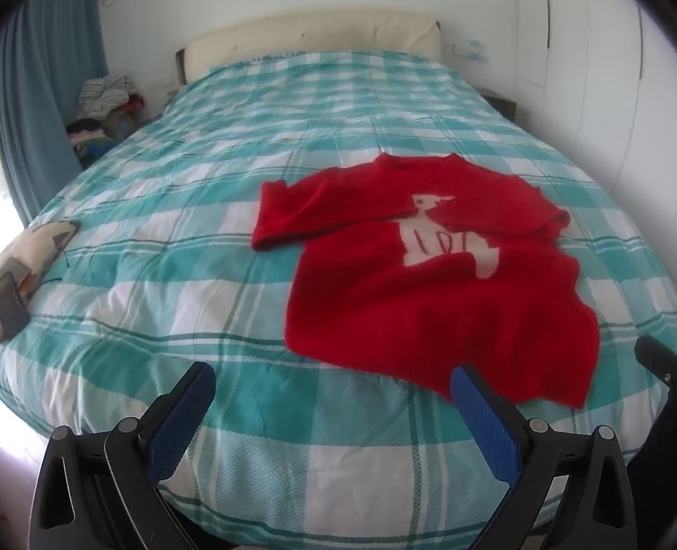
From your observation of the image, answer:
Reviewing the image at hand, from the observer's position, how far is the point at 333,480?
0.520 ft

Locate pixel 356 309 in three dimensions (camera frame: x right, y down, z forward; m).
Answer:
(0.017, 0.032, 0.264)

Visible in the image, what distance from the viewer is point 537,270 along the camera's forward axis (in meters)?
0.273

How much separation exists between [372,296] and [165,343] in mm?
228

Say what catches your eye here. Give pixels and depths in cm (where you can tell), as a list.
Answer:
- teal checked bedspread (226, 237): 37.9 cm
- phone (9, 301)
- small red sweater (431, 296): 25.3 cm
- cushion (20, 264)
- headboard (312, 36)

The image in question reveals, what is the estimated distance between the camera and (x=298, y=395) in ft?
0.690

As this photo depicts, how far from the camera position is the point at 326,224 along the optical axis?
35.1cm

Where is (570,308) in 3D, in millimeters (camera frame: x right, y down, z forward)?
(266, 35, 239)

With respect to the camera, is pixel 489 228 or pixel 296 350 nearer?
pixel 296 350

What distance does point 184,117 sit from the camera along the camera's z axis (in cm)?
109.9

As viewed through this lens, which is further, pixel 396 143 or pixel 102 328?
pixel 396 143

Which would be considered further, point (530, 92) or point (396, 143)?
point (530, 92)

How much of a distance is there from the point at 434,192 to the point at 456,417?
335mm

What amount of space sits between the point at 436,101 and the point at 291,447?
1.152 meters

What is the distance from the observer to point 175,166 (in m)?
0.581

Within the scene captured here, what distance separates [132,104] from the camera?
1443 millimetres

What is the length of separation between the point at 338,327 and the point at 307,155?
0.402 m

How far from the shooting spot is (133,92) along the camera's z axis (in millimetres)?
1425
